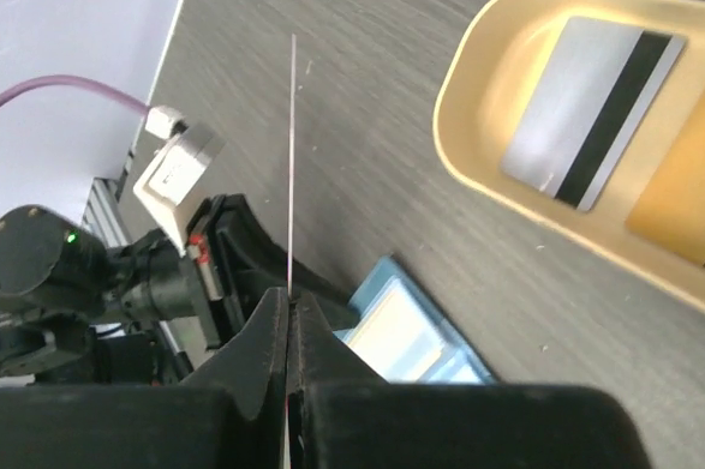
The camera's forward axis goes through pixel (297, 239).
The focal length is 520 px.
Estimate where the whitish credit card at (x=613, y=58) is relative to the camera in 3D, returning x, y, z in inches with axes x right, y up, z backward.
(5.9, 3.4, -9.7)
